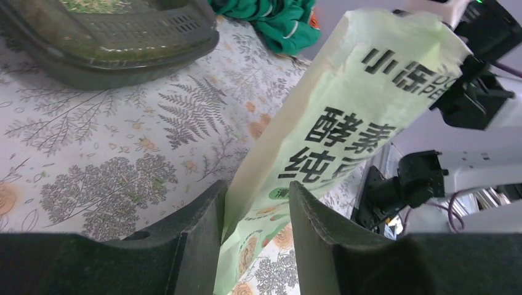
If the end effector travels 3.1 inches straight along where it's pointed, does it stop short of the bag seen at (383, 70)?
no
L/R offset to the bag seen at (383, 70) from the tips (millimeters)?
right by 63 millimeters
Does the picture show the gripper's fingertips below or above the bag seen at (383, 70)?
below
